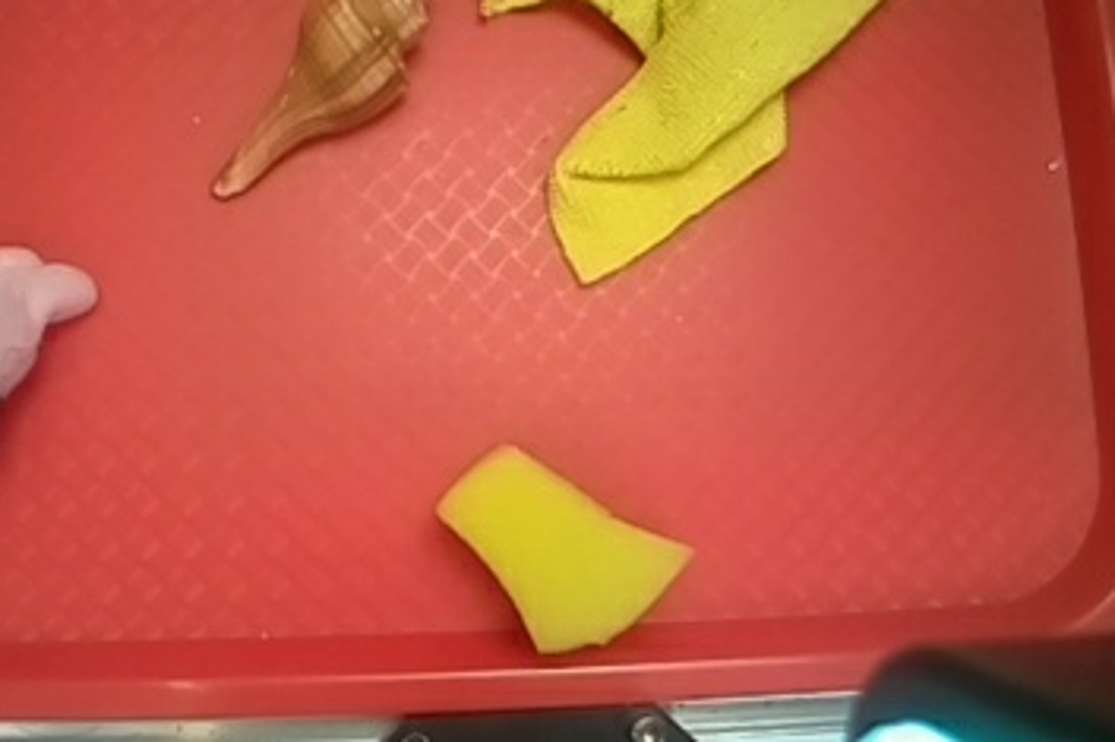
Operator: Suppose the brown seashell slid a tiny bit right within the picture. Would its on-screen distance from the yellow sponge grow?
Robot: no
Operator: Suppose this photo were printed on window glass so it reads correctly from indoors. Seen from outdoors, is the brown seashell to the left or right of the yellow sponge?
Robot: right
